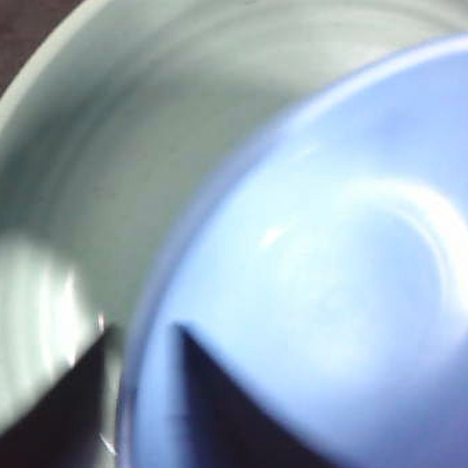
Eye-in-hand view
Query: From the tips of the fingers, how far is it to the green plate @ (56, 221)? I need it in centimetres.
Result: 5.2
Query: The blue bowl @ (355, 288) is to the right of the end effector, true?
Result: yes
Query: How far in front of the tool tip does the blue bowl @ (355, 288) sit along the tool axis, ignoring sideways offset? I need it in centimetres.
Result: 5.4
